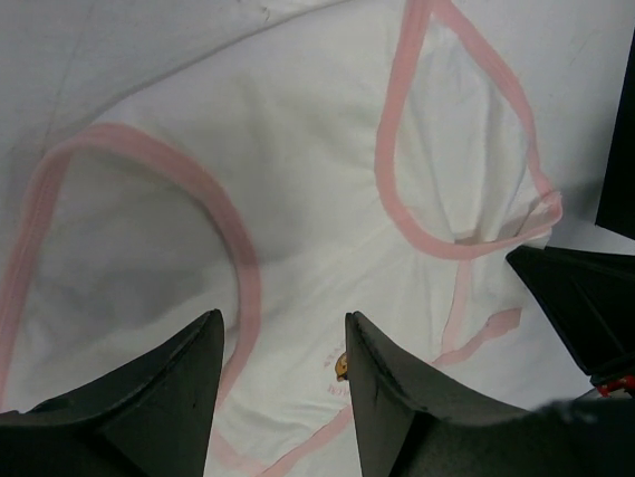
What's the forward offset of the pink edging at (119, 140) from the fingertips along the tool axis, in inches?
1.0 in.
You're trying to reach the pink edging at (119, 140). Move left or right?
Left.
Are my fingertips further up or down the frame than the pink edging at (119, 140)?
Down.
